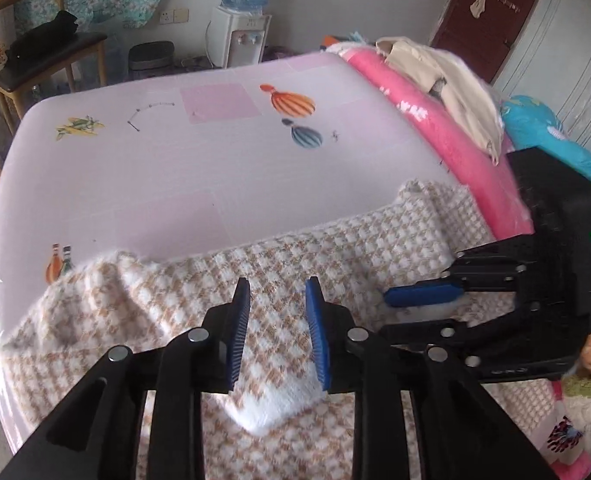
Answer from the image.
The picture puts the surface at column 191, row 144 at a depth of 10.3 inches.
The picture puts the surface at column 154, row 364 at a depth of 2.7 inches.
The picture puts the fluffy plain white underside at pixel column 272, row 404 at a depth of 4.7 inches.
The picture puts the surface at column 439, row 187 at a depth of 11.3 inches.
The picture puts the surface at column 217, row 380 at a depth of 2.7 inches.
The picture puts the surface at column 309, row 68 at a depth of 15.4 inches.
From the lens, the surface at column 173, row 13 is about 37.2 inches away.
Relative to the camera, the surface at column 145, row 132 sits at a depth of 10.0 inches.
